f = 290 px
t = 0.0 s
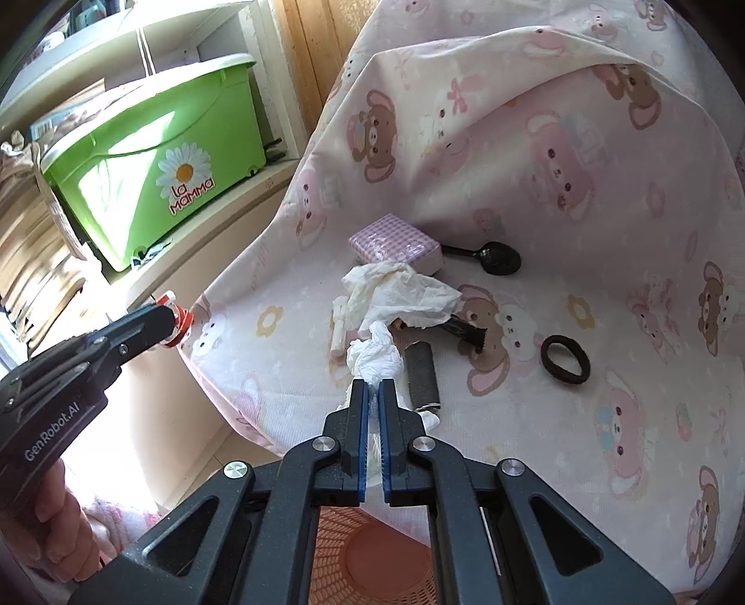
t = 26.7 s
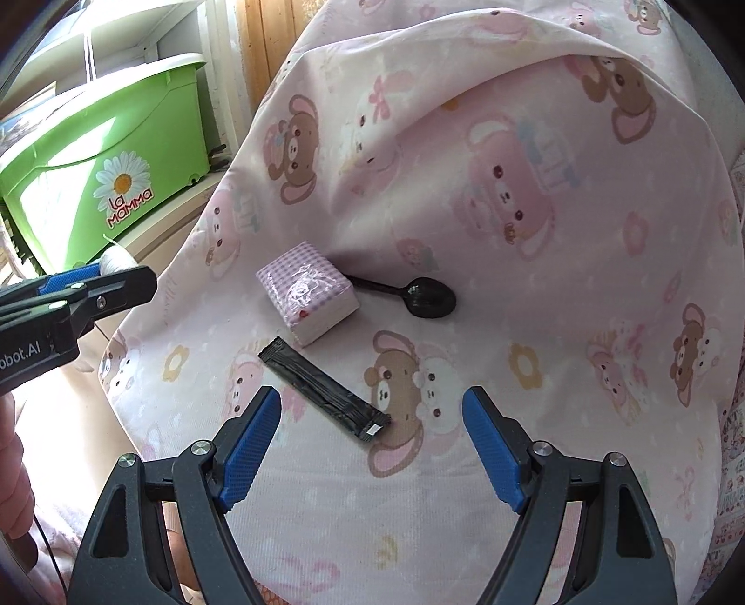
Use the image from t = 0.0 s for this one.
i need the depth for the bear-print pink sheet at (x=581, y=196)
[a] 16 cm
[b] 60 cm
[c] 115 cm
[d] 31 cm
[a] 16 cm
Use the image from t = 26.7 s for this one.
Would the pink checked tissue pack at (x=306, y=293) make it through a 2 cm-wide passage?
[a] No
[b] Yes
[a] No
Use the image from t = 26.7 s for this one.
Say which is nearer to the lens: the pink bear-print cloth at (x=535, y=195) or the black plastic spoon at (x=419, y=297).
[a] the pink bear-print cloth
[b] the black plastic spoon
[a] the pink bear-print cloth
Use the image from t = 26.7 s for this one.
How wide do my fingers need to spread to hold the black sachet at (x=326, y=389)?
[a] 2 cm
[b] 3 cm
[a] 2 cm
